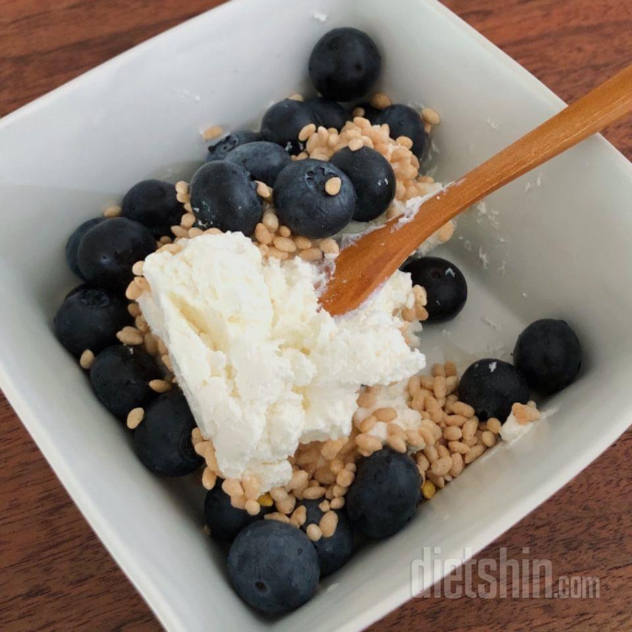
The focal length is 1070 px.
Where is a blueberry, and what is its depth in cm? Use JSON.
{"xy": [273, 567], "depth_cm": 19.1}
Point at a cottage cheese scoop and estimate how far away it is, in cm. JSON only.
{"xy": [269, 349], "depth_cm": 19.4}
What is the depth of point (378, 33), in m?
0.24
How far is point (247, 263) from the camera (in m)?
0.20
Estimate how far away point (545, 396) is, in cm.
22.1
